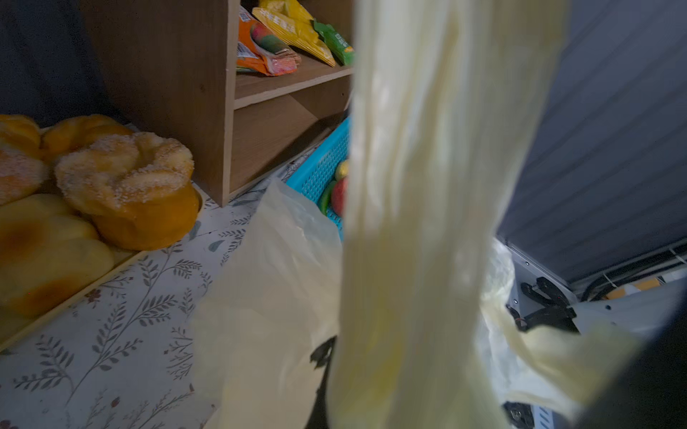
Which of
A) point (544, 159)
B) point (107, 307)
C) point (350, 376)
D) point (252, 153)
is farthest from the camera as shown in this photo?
point (544, 159)

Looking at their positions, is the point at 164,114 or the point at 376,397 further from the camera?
the point at 164,114

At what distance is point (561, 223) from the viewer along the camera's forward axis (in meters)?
0.571

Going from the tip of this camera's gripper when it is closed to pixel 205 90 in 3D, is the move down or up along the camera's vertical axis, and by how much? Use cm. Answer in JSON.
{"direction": "up", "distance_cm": 17.6}

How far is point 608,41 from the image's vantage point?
384 mm

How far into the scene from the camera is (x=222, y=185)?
0.340 meters

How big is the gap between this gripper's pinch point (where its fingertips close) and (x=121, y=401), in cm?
27.4

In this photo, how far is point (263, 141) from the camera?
46.4 centimetres

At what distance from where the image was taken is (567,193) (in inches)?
20.85

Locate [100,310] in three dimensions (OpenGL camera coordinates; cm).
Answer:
(-26.1, -9.6, -25.7)

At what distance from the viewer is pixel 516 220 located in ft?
2.006

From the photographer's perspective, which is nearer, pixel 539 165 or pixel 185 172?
pixel 185 172

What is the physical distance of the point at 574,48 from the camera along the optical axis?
1.320ft

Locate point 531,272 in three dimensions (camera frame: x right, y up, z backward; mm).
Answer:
(474, -136, -609)

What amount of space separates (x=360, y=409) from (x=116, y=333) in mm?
314

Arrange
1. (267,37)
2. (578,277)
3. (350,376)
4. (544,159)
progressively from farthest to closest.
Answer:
(578,277) > (544,159) > (267,37) > (350,376)

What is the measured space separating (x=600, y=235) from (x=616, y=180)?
140 millimetres

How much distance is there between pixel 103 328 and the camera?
25.0 centimetres

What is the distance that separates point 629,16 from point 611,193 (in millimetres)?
301

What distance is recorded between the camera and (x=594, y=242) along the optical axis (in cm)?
56.7

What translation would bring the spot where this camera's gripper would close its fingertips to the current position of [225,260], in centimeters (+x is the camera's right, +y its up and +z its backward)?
(-16.4, -0.8, -24.1)

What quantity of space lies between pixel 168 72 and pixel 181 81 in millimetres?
22

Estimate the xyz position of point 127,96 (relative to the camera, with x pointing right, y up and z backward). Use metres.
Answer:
(-0.321, 0.164, -0.357)

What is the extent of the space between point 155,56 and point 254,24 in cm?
12.2

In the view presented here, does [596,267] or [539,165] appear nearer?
[539,165]

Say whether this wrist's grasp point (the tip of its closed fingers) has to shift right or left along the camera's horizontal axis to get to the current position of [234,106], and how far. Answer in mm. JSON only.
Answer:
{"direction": "left", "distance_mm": 120}

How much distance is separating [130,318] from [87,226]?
0.336 feet
